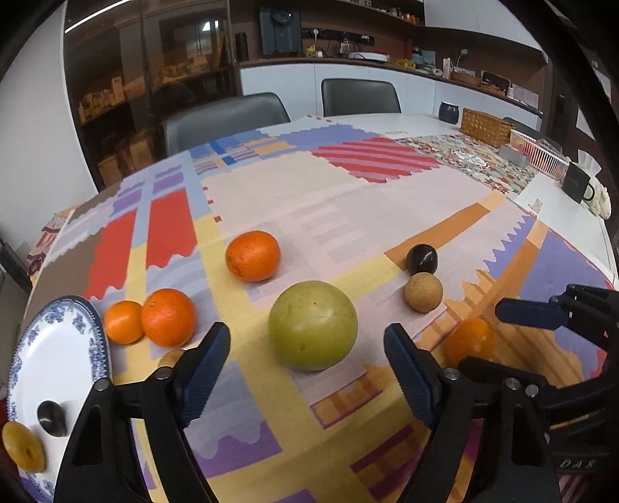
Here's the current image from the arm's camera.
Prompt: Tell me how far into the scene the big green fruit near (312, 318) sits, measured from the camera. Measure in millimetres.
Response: 107

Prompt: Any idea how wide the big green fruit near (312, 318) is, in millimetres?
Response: 44

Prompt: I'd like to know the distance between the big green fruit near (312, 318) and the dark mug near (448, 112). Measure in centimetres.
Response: 102.0

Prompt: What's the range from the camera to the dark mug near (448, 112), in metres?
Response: 0.684

